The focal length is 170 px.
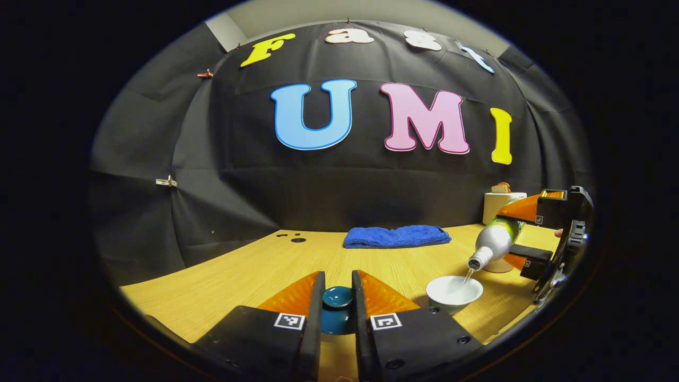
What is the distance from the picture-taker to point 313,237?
2.083ft

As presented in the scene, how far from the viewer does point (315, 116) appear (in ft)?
1.879

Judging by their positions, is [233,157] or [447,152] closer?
[447,152]

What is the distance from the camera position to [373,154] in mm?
595

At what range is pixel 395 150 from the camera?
580mm

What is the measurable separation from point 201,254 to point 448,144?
107.8cm

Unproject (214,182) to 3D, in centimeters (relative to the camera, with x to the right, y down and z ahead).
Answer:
(-54.5, -5.2, 59.1)

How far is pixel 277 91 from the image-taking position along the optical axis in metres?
0.550

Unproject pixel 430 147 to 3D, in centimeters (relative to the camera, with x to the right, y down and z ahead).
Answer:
(35.2, -19.6, 55.9)

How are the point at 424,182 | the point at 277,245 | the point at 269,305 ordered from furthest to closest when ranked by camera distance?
1. the point at 424,182
2. the point at 277,245
3. the point at 269,305

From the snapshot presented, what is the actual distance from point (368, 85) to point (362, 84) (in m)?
0.026

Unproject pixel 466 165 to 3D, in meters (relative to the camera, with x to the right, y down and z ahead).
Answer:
(0.532, -0.128, 0.552)

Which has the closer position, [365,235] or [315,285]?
[315,285]

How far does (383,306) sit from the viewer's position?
7.1cm

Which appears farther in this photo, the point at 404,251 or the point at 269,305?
the point at 404,251

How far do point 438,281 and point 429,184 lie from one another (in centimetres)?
49.6

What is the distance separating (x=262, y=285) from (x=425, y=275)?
0.337 m

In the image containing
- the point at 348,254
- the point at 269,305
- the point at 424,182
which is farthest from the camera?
the point at 424,182

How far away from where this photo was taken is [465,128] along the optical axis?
512mm

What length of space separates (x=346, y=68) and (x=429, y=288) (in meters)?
0.831

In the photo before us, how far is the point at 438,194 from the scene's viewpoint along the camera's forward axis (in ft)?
1.967

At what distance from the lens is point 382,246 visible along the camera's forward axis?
0.499m

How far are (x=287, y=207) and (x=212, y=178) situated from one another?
379mm
